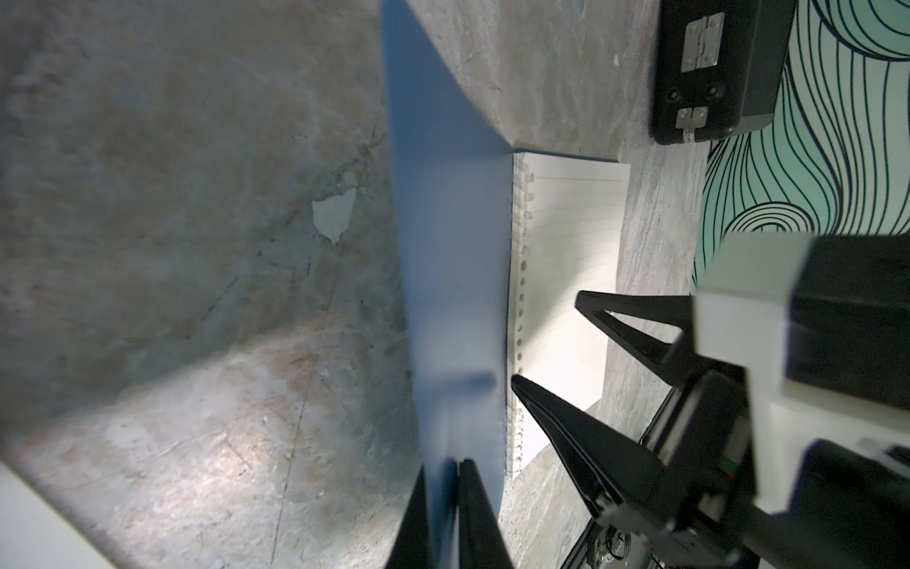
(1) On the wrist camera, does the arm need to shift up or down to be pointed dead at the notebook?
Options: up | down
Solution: up
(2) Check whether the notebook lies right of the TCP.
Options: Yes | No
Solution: Yes
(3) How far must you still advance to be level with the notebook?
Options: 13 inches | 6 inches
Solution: 6 inches
